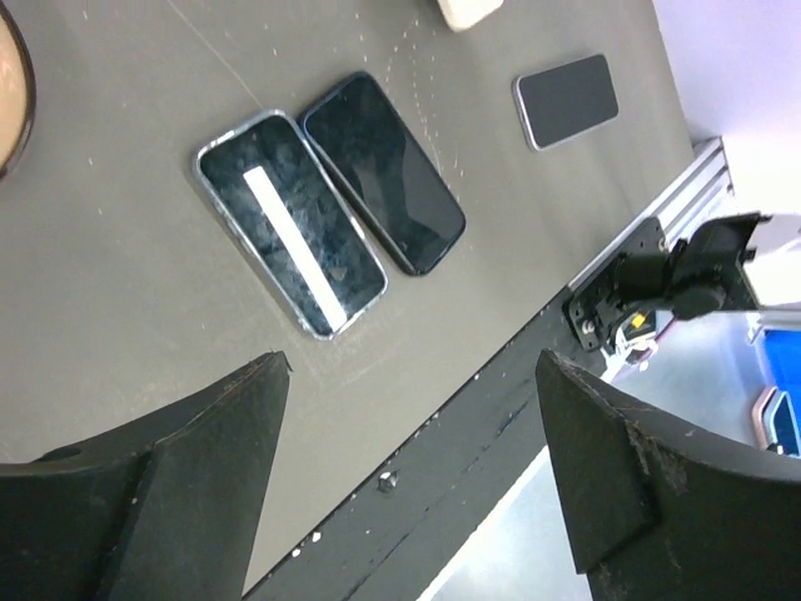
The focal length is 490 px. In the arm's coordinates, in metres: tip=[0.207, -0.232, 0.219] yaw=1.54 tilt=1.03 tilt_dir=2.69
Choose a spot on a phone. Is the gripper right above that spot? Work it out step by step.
Phone: at (391, 182)
Where the gripper would land: (235, 338)
Error right in the picture ≈ 0.110 m
Error up in the picture ≈ 0.116 m
Picture right, in the arm's axes = (cos(yaw), sin(yaw)) = (cos(1.54), sin(1.54)) = (0.031, 1.000)
Picture up, in the arm's axes = (-sin(yaw), cos(yaw)) = (-1.000, 0.031)
Move = error right × picture right + error up × picture up = 0.110 × (0.031, 1.000) + 0.116 × (-1.000, 0.031) = (-0.113, 0.114) m
Goal = tip + move = (0.207, -0.232) + (-0.113, 0.114) = (0.094, -0.118) m
Distance to move = √((-0.113)² + 0.114²) = 0.161 m
Lined up (within 0.02 m)? 0.161 ≥ 0.02, so no
